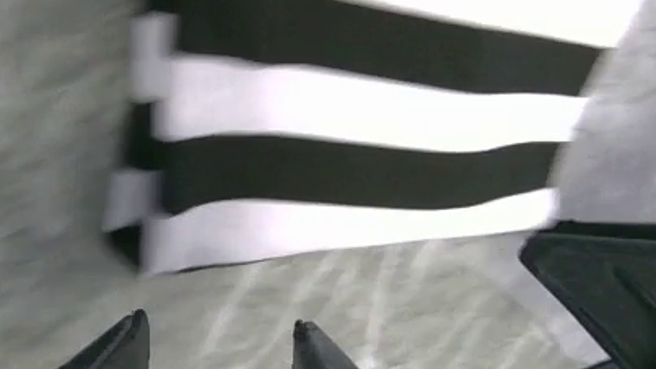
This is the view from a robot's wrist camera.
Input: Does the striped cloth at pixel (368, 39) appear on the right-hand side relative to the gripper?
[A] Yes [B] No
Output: A
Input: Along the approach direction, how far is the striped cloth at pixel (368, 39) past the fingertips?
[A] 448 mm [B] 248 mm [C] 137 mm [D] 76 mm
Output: D
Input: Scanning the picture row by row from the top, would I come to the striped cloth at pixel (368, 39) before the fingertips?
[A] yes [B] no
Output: A
